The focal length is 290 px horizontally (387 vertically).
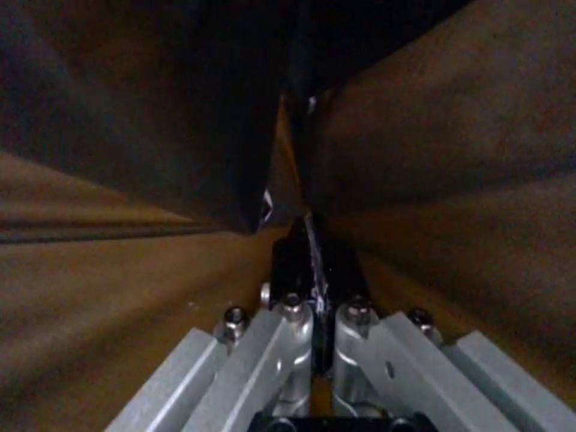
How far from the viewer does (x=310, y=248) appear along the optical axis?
0.122 meters
